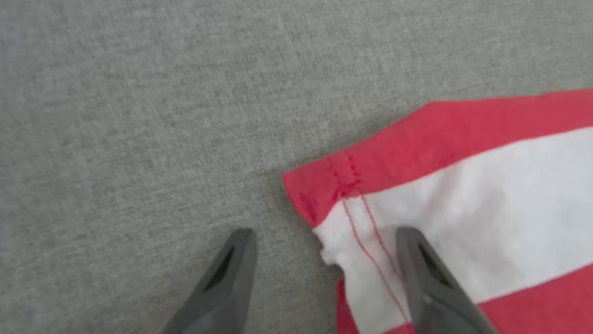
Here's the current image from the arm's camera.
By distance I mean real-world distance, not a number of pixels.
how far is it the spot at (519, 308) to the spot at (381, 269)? 1.8 inches
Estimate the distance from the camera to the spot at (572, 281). 4.3 inches
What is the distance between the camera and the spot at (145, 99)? 4.2 inches
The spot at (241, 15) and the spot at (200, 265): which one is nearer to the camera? the spot at (200, 265)
